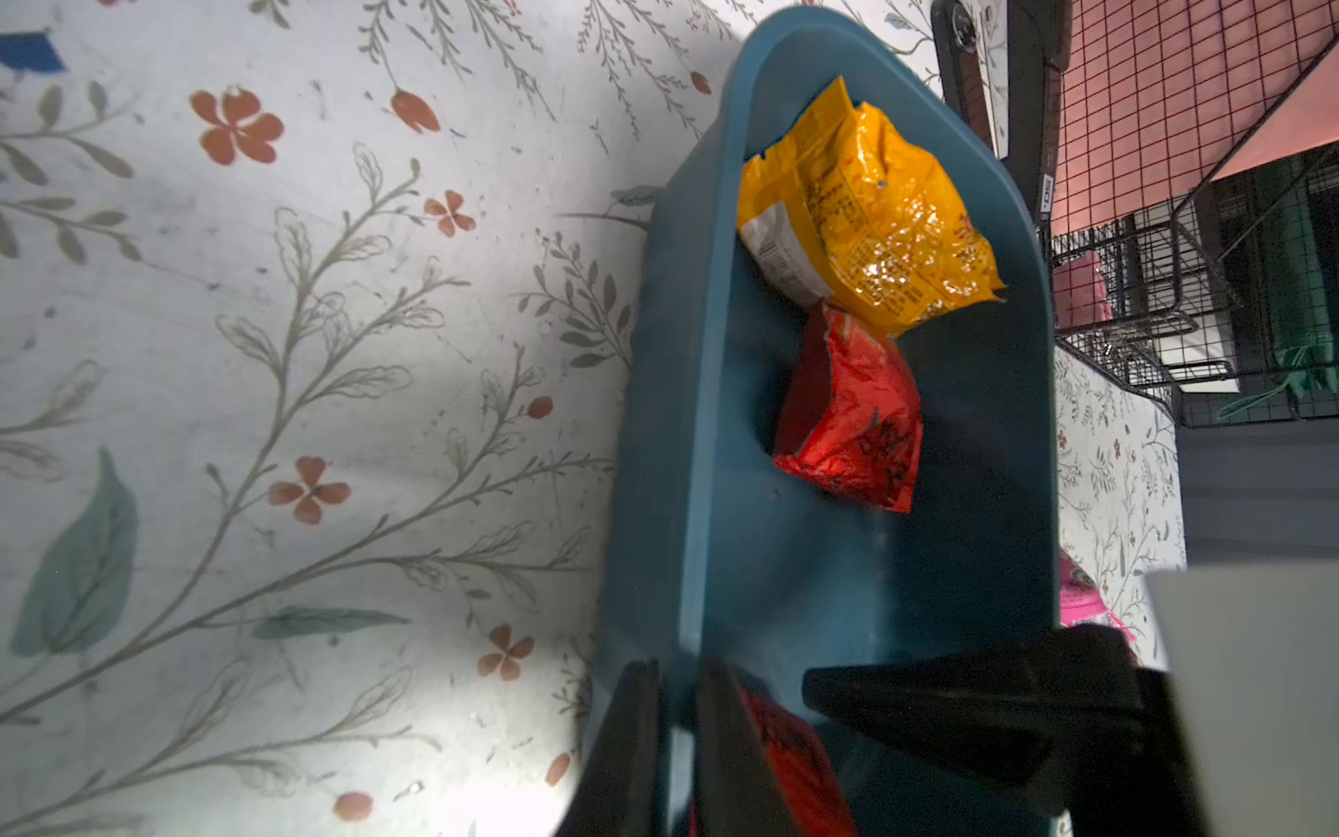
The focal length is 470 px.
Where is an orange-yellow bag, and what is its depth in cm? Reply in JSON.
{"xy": [858, 228], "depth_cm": 15.3}
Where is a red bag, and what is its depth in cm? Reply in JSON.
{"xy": [848, 431], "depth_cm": 16.1}
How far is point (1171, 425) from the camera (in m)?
0.521
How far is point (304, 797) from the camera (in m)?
0.102
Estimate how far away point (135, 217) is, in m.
0.095
